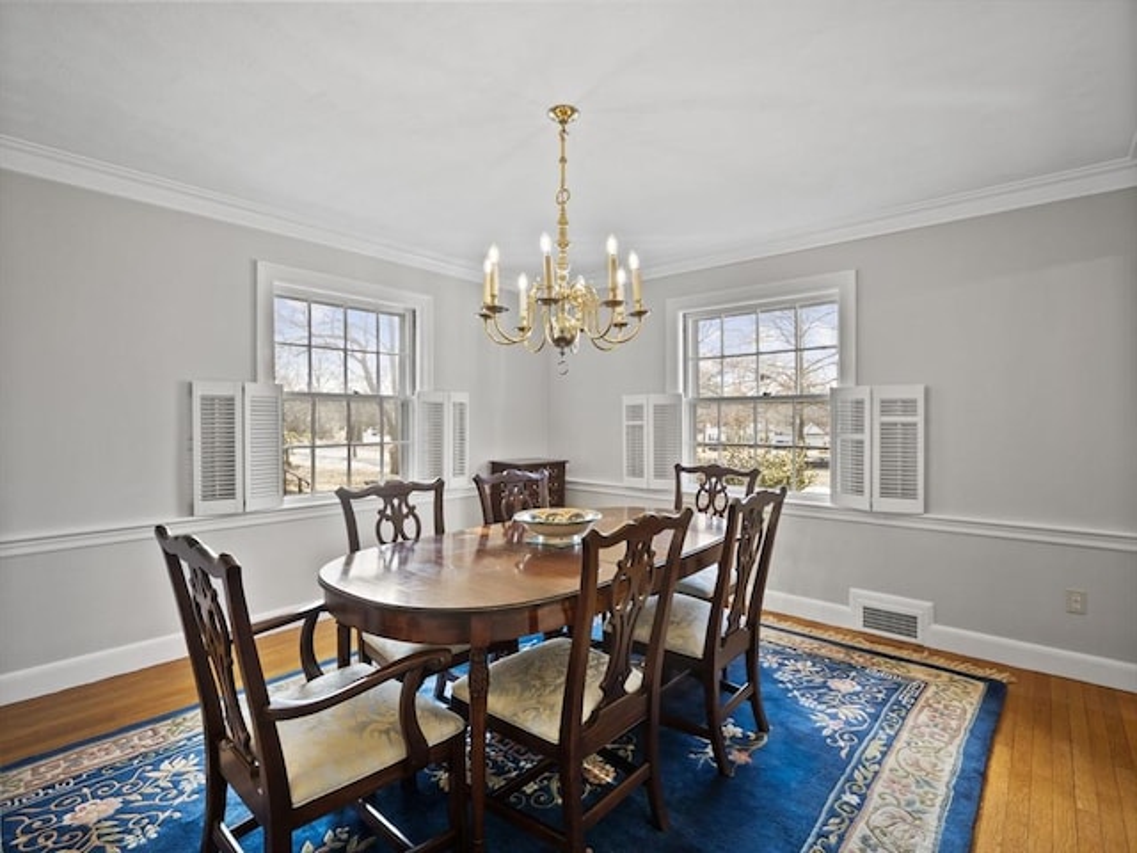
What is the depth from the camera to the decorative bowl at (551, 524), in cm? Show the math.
Opposite edges: (512, 519), (598, 519)
Real size across the line of sight ≈ 37.4 cm
Apparent size = 598 - 512 = 86 px
Focal length ≈ 600 px
Depth = focal length · real size / apparent size = 600 · 37.4 / 86 = 260.9 cm
